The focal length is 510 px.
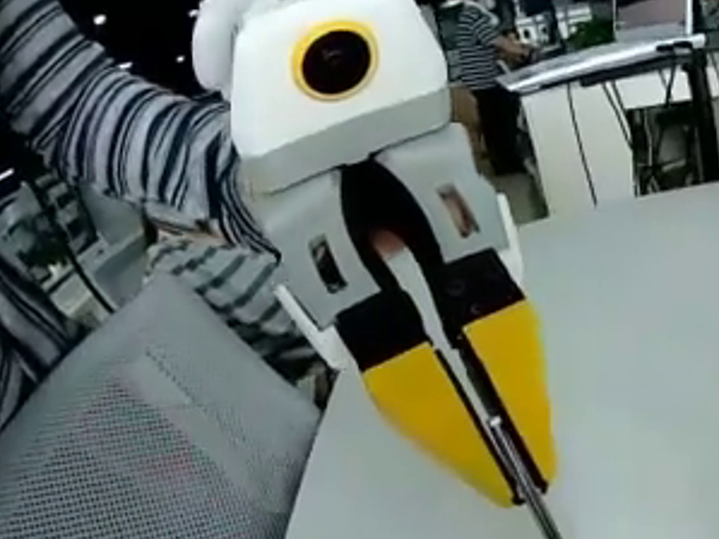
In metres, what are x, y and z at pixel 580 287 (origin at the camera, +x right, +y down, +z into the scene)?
(0.178, 0.013, 0.385)

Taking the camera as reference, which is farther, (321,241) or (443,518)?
(443,518)

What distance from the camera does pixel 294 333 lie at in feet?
2.85

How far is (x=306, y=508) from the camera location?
0.28m

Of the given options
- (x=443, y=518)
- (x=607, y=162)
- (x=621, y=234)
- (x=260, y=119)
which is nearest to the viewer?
(x=260, y=119)

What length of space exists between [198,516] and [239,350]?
0.450ft

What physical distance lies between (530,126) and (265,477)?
76.83 inches

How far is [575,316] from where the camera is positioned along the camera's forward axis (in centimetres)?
35.2

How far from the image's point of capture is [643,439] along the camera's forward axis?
222 millimetres

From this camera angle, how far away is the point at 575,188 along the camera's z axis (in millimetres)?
2001

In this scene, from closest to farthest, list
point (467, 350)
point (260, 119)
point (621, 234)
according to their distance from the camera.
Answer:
point (467, 350) → point (260, 119) → point (621, 234)

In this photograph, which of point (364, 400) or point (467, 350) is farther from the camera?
point (364, 400)

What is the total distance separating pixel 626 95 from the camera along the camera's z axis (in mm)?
1733

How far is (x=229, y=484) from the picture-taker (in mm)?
298

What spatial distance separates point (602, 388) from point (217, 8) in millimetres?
281

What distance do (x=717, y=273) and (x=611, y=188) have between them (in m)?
1.81

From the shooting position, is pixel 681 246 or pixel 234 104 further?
pixel 681 246

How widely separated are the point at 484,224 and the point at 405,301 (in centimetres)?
3.4

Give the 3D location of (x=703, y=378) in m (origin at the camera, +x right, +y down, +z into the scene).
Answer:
(0.194, 0.062, 0.239)

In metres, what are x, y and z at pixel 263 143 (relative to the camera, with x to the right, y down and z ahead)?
(-0.034, -0.042, 0.166)

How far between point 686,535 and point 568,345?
17.5cm

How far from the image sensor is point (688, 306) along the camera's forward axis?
304mm

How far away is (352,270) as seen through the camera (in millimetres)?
158
